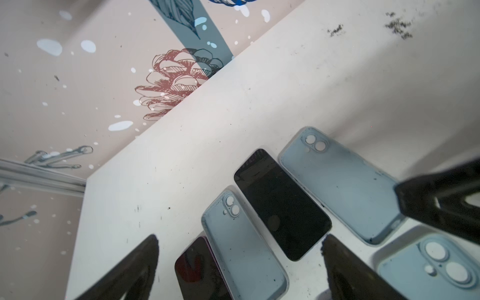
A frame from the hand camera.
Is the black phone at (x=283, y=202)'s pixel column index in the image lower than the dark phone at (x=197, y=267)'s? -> No.
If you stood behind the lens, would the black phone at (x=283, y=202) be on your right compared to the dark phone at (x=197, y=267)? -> Yes.
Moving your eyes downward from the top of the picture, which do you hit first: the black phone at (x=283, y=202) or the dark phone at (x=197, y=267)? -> The black phone.
